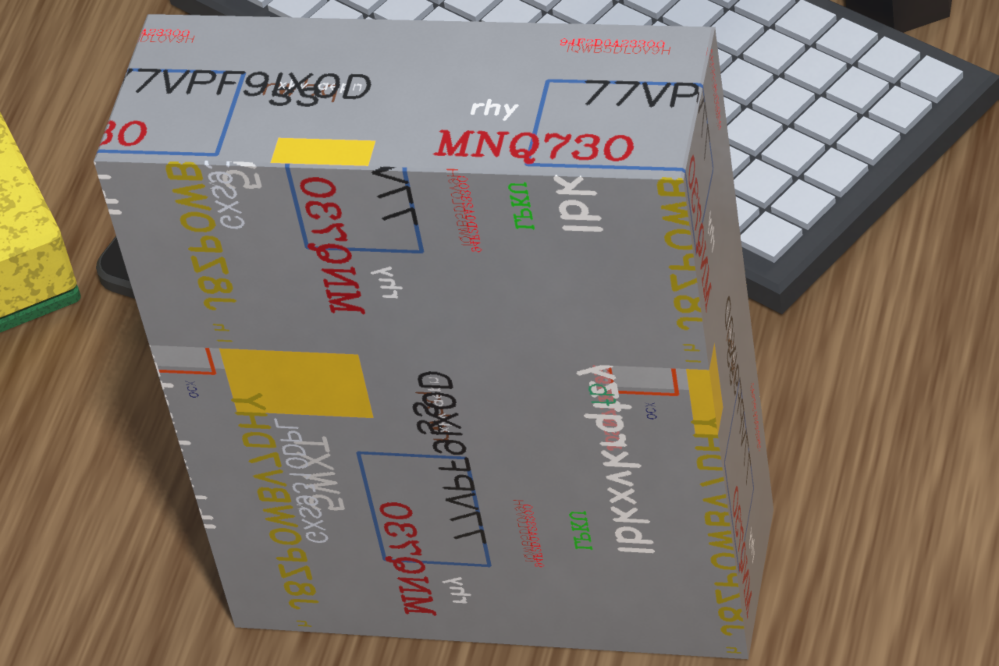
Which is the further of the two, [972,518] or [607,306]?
[972,518]

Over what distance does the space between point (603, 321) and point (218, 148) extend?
0.396 feet

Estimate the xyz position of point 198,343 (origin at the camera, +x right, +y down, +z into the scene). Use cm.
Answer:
(-9.0, 0.3, 105.1)

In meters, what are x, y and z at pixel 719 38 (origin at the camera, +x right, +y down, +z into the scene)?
(0.081, -0.108, 1.293)

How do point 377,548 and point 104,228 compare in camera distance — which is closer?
point 377,548

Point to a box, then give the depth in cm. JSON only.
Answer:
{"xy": [451, 324], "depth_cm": 102.4}

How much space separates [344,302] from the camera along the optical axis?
1.025 m

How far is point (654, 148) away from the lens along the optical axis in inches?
38.23

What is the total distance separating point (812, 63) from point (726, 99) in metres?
0.035

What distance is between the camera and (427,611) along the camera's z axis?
112.8 centimetres

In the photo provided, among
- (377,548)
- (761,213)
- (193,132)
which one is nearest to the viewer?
(193,132)

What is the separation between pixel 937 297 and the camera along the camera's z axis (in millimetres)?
1213

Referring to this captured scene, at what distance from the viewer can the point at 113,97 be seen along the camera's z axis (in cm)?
134.2

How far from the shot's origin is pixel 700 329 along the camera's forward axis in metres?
1.006

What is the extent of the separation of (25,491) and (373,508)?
0.169 meters

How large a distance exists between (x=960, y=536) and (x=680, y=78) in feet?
0.742

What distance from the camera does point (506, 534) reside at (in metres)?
1.091

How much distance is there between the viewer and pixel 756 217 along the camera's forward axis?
123.2 centimetres
